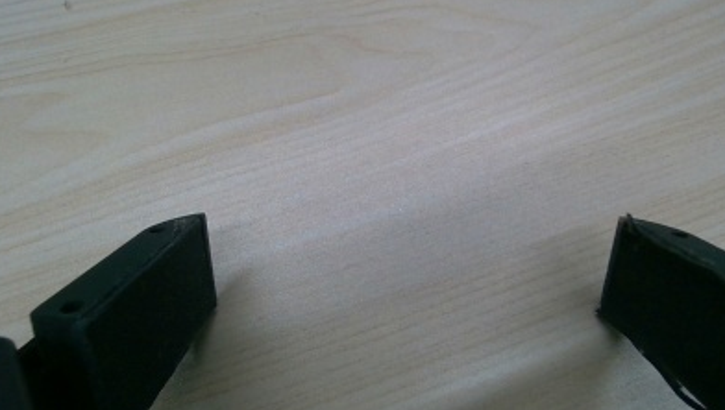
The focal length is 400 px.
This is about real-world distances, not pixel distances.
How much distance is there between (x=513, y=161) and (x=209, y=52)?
107 millimetres

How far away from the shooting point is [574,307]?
0.096 metres

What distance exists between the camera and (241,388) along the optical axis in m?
0.091

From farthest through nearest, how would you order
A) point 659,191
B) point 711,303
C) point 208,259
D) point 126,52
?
1. point 126,52
2. point 659,191
3. point 208,259
4. point 711,303

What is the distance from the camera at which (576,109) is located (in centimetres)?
12.4

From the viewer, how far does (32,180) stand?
118mm

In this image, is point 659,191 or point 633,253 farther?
point 659,191

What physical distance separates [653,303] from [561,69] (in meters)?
0.088

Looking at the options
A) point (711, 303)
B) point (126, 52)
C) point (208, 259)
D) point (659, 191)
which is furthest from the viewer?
point (126, 52)

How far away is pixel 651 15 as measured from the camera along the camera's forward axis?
143 millimetres

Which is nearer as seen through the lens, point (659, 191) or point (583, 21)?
point (659, 191)

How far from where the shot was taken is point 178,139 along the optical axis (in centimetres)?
12.3

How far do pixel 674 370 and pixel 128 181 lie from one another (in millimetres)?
136

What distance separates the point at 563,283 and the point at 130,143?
12.9 cm

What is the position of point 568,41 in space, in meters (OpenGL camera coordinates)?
(0.072, 0.057, -0.138)

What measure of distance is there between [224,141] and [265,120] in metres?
0.014

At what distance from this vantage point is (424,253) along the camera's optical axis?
104 millimetres

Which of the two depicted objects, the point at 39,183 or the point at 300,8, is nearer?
the point at 39,183

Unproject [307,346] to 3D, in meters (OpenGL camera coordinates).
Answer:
(-0.013, -0.033, -0.094)

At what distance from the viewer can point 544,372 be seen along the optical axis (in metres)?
0.090

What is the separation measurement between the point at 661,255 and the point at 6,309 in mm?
146

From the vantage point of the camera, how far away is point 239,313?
99 mm

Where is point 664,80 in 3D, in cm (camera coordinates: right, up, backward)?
(9.9, 4.1, -12.8)
